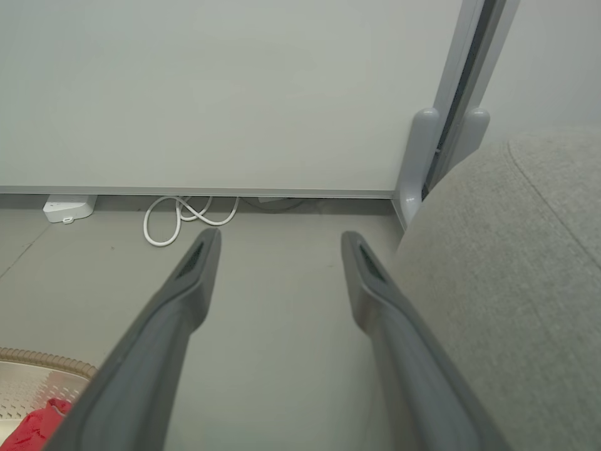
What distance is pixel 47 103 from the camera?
1.571 ft

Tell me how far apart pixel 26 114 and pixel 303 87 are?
0.484m

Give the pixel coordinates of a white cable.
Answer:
[174,225]

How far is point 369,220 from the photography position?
0.661 meters

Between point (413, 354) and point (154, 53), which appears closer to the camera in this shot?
point (413, 354)

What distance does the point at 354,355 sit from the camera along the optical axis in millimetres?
448

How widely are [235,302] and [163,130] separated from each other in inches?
12.60

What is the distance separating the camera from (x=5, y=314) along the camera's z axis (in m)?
0.466

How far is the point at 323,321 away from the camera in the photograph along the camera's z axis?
1.593ft

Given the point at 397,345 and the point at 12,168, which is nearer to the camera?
the point at 397,345

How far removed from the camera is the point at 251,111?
49.4 cm

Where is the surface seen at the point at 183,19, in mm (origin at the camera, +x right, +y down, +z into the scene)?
(-161, -284, 405)

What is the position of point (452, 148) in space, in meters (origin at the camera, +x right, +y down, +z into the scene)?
(0.261, -0.134, 0.540)

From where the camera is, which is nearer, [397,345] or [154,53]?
[397,345]

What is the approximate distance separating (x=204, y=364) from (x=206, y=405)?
0.055m

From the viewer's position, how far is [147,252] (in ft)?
1.891

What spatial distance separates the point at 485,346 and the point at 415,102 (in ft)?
1.384

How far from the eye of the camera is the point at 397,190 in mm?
599

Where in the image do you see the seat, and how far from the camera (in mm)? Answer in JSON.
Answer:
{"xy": [561, 269], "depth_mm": 145}

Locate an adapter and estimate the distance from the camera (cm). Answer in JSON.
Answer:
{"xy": [68, 208], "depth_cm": 62.6}
